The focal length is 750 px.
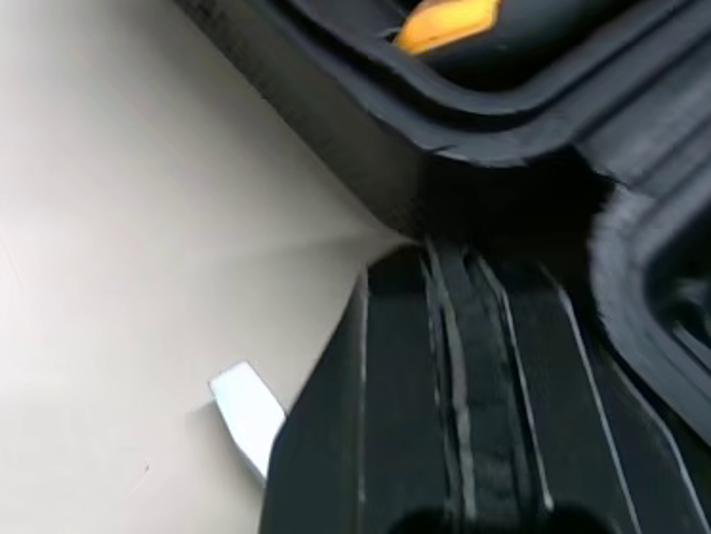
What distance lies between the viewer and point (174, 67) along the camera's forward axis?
133 millimetres

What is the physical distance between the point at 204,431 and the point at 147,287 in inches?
0.96

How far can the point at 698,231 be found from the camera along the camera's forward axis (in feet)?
0.278

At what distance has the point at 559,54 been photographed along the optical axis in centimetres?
9.9

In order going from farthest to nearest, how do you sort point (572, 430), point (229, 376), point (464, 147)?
point (229, 376)
point (464, 147)
point (572, 430)

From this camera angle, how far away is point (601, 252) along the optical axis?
79 millimetres

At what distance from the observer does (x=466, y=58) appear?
0.095 metres

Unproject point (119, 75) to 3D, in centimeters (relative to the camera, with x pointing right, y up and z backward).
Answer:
(-4.1, 3.3, -13.3)

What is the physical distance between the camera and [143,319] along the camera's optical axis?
0.369 feet

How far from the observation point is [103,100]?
131 millimetres

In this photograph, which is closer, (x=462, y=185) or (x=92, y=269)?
(x=462, y=185)

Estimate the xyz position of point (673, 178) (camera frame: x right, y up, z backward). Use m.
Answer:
(0.037, 0.010, -0.084)

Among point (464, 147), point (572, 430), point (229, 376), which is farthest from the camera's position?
point (229, 376)

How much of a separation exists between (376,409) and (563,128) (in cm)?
4.3

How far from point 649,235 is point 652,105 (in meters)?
0.019

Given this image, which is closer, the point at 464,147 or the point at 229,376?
the point at 464,147

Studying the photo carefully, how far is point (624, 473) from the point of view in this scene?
0.056 meters

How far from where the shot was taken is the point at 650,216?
0.267 ft

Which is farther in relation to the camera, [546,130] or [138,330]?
[138,330]

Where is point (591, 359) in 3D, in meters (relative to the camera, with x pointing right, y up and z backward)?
(0.021, -0.008, -0.066)

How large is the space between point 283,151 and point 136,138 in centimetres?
2.5

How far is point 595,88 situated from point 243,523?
7.1 centimetres

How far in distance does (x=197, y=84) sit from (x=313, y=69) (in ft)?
0.134
